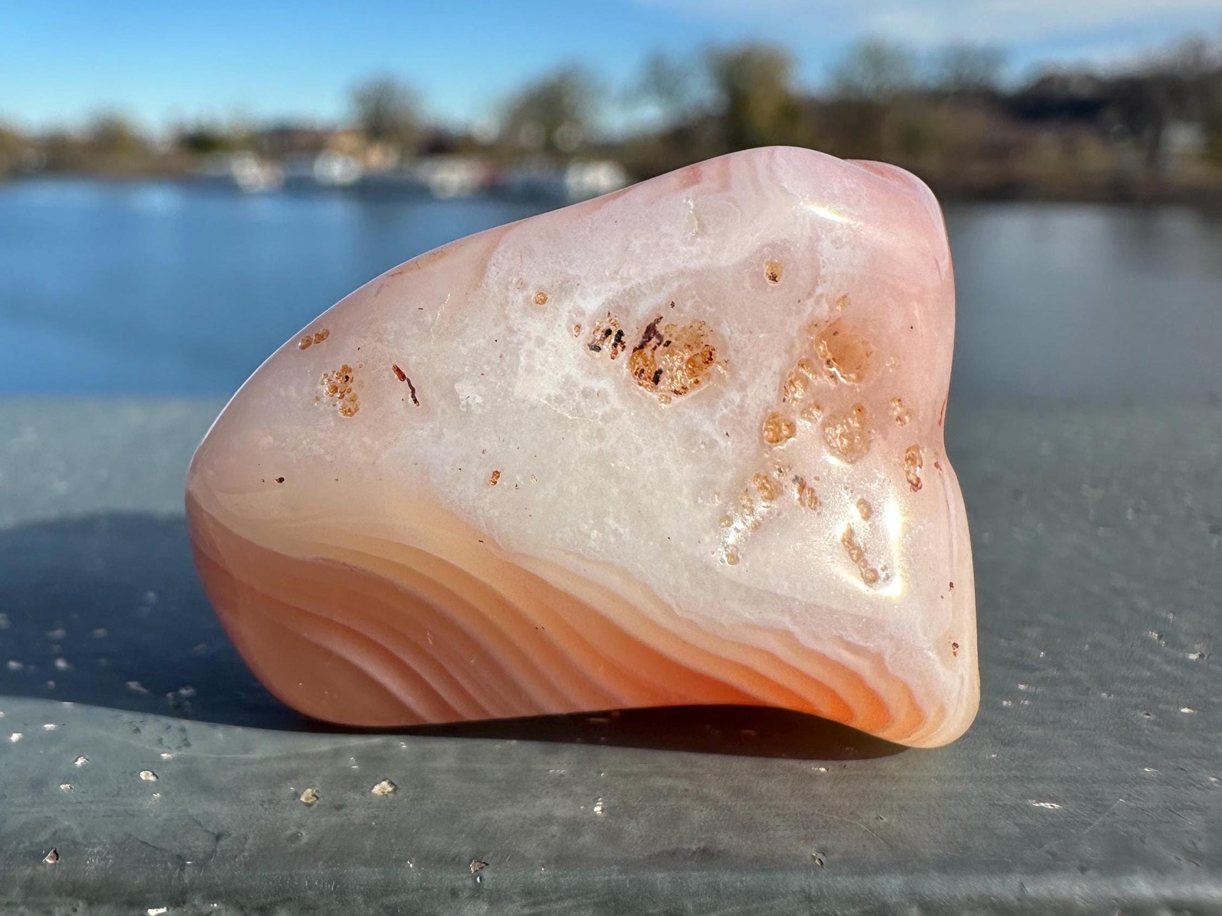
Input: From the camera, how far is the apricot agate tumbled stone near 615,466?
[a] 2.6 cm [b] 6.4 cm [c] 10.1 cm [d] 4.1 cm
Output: [c]
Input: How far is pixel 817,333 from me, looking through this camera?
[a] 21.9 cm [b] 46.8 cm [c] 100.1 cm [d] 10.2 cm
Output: [d]
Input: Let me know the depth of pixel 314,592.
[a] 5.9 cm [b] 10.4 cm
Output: [b]
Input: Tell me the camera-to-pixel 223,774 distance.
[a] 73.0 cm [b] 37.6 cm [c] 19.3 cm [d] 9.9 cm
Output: [d]
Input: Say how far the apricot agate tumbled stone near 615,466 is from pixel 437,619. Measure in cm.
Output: 1.7 cm
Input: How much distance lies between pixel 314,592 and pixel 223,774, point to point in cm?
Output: 1.4 cm
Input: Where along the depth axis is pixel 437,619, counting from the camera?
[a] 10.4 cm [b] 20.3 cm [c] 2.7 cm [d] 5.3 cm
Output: [a]
